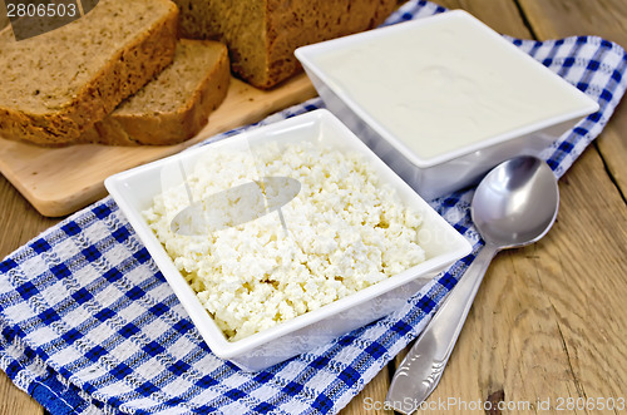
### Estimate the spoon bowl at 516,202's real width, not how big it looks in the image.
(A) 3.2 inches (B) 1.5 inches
B

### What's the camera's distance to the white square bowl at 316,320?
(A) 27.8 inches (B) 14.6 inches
B

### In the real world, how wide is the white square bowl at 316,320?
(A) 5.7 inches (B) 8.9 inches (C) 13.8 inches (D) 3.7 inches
A

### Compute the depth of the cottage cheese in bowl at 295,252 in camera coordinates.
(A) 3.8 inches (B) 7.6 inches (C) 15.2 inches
C

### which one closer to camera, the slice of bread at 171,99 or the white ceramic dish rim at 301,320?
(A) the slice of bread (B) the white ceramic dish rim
B

